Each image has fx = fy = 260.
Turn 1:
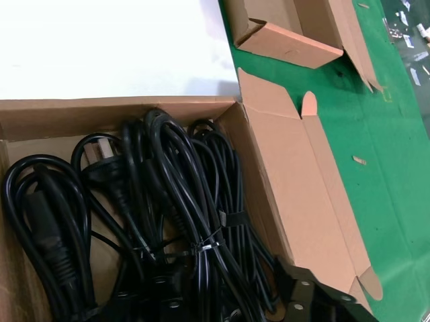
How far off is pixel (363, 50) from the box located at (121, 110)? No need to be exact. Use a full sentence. The box located at (121, 110) and pixel (363, 50) sit about 58 cm from each other.
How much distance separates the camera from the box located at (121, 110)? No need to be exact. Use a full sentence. The range from the camera to the box located at (121, 110) is 18 cm.
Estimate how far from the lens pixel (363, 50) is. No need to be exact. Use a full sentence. The distance from the camera to pixel (363, 50) is 57 cm.
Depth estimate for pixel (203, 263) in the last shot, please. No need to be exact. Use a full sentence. From the lens, pixel (203, 263) in the last shot is about 16 cm away.
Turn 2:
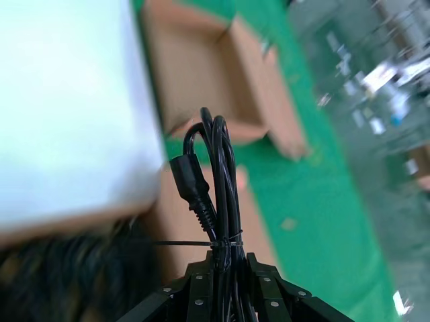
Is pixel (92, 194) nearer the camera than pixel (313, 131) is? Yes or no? yes
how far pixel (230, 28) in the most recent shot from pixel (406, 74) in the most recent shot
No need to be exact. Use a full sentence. The segment joining pixel (230, 28) in the most recent shot and pixel (406, 74) in the most recent shot has a length of 541 cm.
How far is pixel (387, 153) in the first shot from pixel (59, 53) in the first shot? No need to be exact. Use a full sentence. The real-world distance between pixel (387, 153) in the first shot and pixel (59, 53) in the first shot is approximately 55 cm.
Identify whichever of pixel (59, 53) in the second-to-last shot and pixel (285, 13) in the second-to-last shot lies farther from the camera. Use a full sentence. Of pixel (59, 53) in the second-to-last shot and pixel (285, 13) in the second-to-last shot, the camera is farther from pixel (285, 13) in the second-to-last shot.
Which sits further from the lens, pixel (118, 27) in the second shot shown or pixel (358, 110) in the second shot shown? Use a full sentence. Ranking pixel (358, 110) in the second shot shown and pixel (118, 27) in the second shot shown by depth, the farther comes out as pixel (358, 110) in the second shot shown.
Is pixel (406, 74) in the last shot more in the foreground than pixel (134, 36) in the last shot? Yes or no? no
